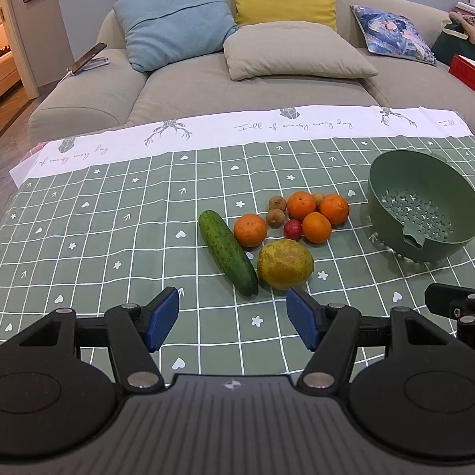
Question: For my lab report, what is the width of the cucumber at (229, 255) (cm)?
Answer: Just about 3.8 centimetres.

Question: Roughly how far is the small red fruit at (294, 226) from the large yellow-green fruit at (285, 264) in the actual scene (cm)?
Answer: Somewhere around 9.4 centimetres.

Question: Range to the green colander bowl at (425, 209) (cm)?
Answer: The green colander bowl at (425, 209) sits about 43.6 centimetres away.

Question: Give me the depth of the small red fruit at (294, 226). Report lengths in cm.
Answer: It's roughly 40.9 centimetres from the lens.

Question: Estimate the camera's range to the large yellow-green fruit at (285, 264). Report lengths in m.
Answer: It's about 0.329 metres away.

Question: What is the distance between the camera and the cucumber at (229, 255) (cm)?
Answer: Roughly 36.8 centimetres from the viewpoint.

